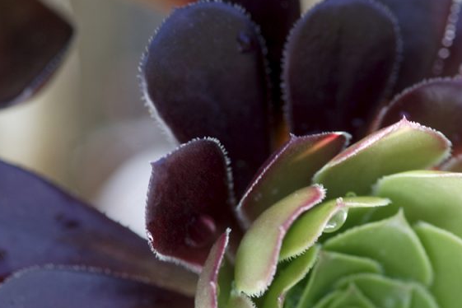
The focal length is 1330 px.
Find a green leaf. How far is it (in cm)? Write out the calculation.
Pixel: (382, 157)
Endpoints: (315, 182), (443, 136)
Span in the image = √((443 - 315)² + (182 - 136)²) = 136 px
Physical span ≈ 2.6 cm
Distance from the camera = focal length · physical span / span in the image = 1330 · 2.6 / 136 = 25.4 cm
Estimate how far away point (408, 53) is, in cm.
28.0
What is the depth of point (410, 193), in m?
0.261
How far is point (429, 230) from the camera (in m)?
0.265
